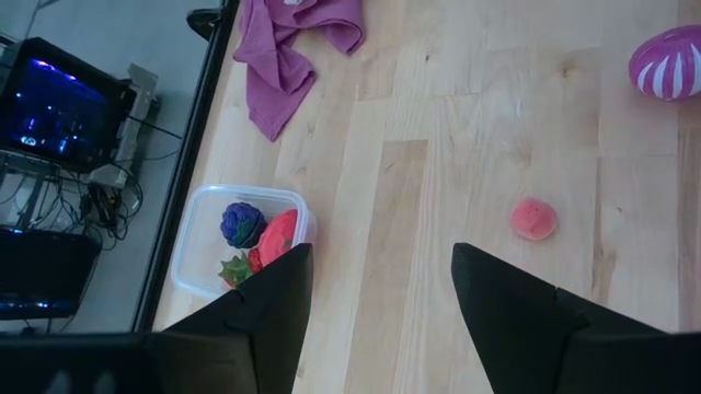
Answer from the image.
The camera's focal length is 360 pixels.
The lateral and vertical move bringing the gripper in line with the striped ball located at (x=665, y=60) is 19.3 cm right and 6.3 cm up.
The axial distance from the jaws to the container located at (x=200, y=252) is 27.7 cm.
The lateral offset of the container located at (x=200, y=252) from the gripper fingertips is 19.3 cm left.
